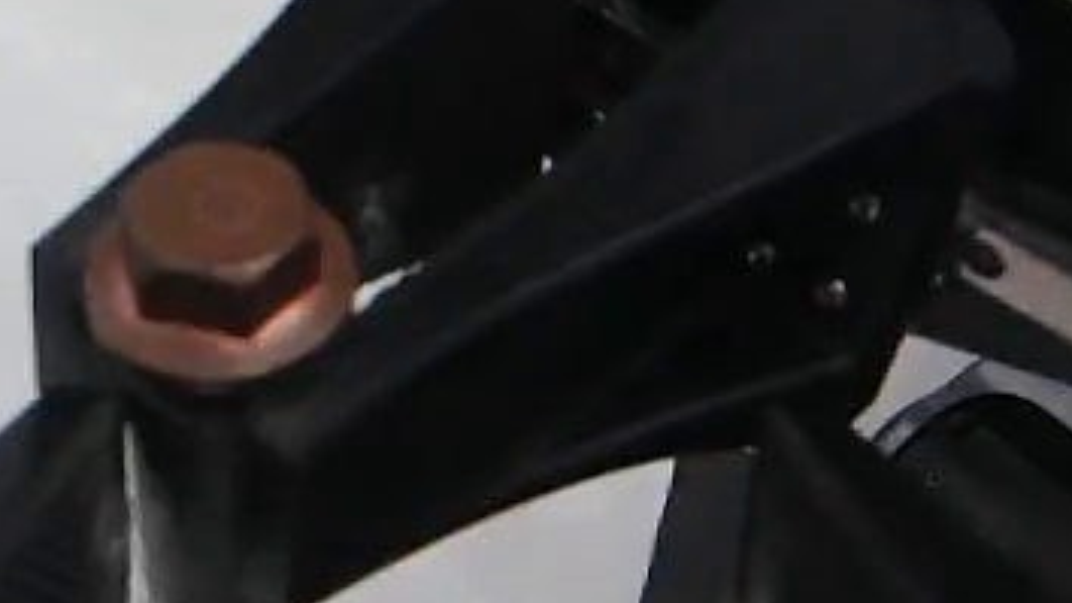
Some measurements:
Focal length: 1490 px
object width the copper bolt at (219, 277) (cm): 2
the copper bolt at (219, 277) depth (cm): 11
